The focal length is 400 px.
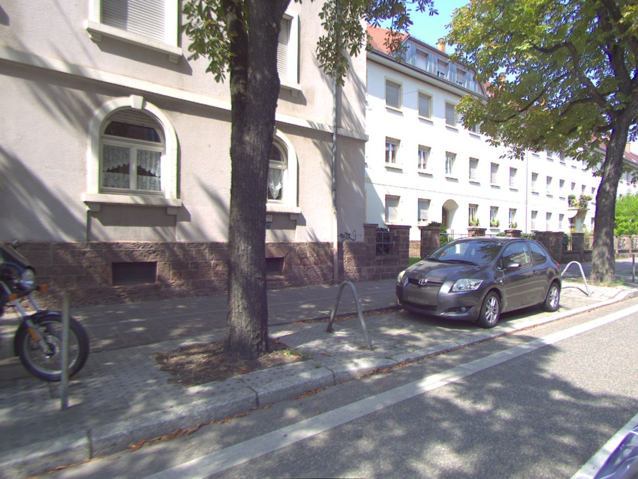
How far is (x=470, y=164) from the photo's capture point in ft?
84.0

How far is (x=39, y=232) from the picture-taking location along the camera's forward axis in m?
6.80

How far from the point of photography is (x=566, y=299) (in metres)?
9.52

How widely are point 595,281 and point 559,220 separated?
26206mm

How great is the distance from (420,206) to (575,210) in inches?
848

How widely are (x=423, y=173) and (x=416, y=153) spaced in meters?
1.19

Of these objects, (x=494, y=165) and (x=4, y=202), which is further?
(x=494, y=165)

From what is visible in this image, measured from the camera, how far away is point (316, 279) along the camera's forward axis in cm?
1037

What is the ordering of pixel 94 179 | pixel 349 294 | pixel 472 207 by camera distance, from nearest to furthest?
pixel 94 179 < pixel 349 294 < pixel 472 207

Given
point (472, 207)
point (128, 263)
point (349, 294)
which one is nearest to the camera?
point (128, 263)

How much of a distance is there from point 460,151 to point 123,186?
2176 centimetres

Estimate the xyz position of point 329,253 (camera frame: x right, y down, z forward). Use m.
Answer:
(0.28, 0.36, 10.62)

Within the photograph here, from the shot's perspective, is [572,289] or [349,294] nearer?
[349,294]

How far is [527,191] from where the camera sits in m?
30.5

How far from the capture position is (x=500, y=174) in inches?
1105

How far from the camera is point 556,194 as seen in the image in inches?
1329

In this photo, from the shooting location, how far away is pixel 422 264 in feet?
24.1

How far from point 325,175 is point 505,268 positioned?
524cm

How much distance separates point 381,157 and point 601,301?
42.4ft

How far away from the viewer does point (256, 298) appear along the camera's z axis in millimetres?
8149

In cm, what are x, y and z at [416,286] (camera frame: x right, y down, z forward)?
(169, 79, 687)

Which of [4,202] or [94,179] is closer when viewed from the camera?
[4,202]

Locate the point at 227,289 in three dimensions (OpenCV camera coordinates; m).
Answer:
(-2.03, 1.08, 8.85)
